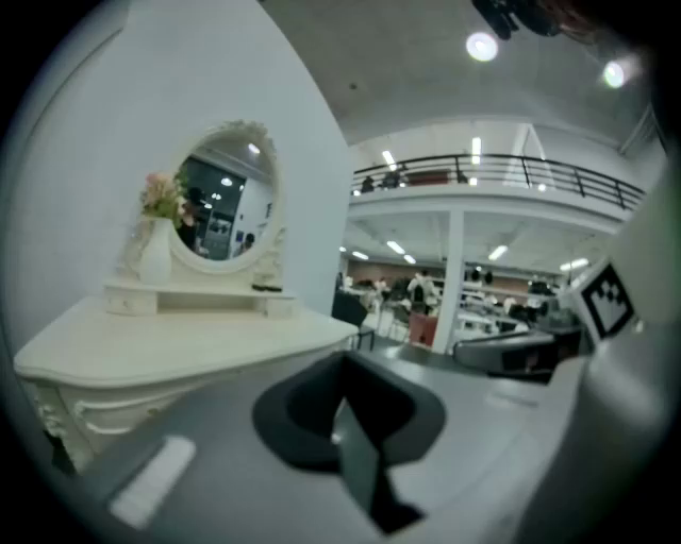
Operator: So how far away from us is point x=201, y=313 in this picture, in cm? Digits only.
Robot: 44
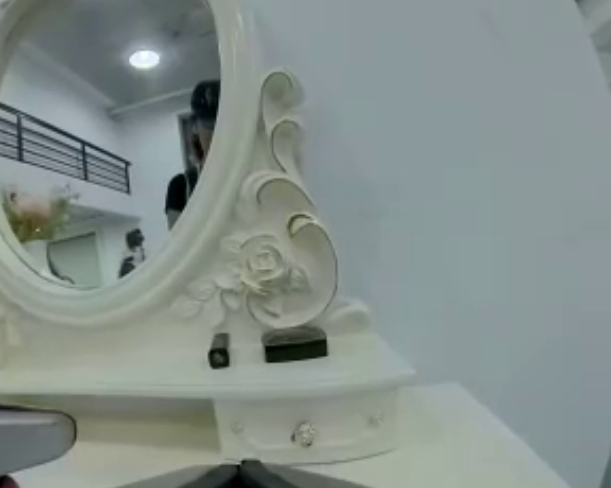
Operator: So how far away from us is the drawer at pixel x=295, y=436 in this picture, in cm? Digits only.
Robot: 25
